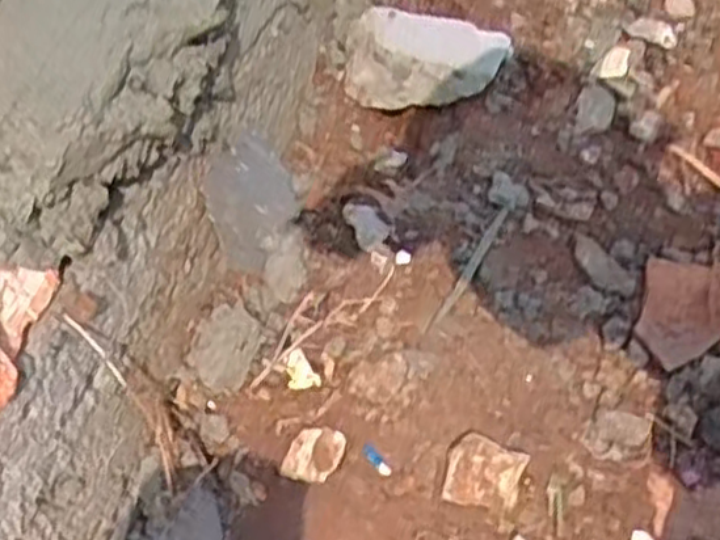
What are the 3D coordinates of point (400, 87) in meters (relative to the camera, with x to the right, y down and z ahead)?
(0.033, -0.149, 0.762)

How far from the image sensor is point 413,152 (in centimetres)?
76.0

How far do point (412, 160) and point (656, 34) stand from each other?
21.8 cm

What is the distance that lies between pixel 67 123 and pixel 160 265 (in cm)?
13.5

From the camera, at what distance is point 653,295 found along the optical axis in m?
0.653

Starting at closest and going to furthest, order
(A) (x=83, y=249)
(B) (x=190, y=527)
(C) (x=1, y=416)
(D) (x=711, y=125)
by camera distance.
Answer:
1. (C) (x=1, y=416)
2. (A) (x=83, y=249)
3. (B) (x=190, y=527)
4. (D) (x=711, y=125)

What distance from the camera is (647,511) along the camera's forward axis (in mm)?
589

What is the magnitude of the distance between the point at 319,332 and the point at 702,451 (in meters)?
0.263

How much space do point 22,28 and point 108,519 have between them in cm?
28.9

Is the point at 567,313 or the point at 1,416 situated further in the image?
the point at 567,313

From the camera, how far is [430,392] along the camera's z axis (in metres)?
0.597

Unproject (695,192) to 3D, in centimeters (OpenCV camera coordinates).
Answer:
(25.3, -5.9, 70.6)

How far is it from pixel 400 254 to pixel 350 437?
5.32 inches

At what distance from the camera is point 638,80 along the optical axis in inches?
28.91

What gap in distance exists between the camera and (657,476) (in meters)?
0.601

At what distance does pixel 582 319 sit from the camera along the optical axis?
2.124 feet

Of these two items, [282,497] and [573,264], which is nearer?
[282,497]

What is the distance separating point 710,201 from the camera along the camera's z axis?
0.701m

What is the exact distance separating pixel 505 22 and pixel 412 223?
23.9 cm

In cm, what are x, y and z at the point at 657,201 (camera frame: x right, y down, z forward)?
(22.4, -5.2, 70.5)

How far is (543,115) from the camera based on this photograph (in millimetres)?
730

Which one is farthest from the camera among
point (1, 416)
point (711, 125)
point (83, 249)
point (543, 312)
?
point (711, 125)

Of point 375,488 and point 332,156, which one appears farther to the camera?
point 332,156
